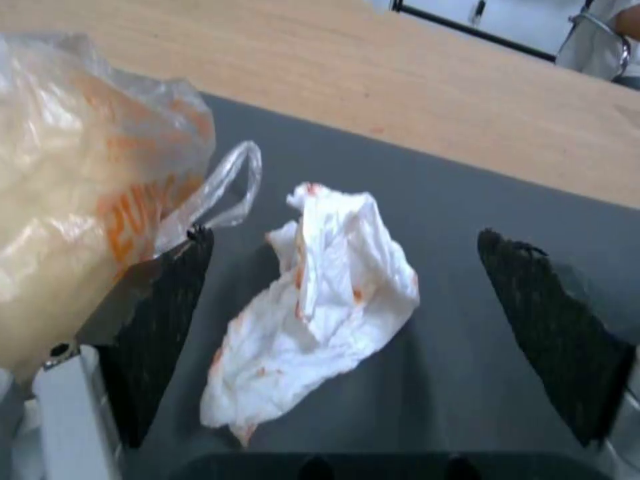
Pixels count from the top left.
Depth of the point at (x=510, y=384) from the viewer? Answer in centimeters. Around 13.8 centimeters
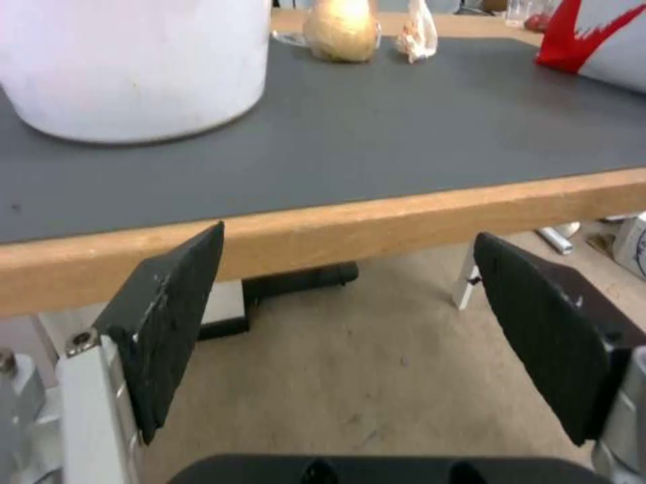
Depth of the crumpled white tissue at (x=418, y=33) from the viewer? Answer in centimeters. Around 41.6 centimeters
